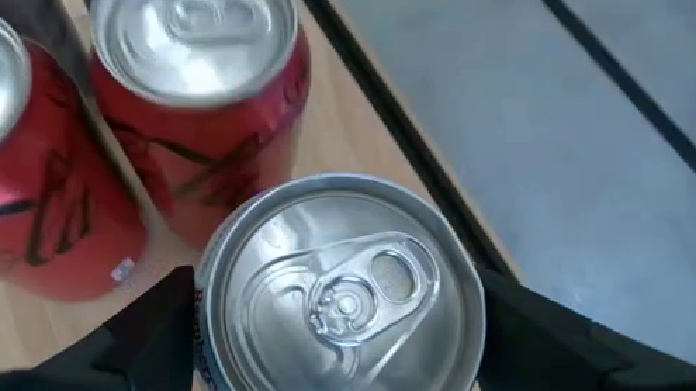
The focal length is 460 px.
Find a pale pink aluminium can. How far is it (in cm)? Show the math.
Pixel: (339, 284)
Edges: (196, 321), (484, 321)
Size in pixels = 484 − 196 = 288 px
True size ≈ 5.7 cm
Depth = focal length × true size ÷ size in pixels = 460 × 5.7 ÷ 288 = 9.1 cm
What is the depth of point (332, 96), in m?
0.265
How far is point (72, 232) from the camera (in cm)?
14.8
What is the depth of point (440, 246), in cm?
9.7
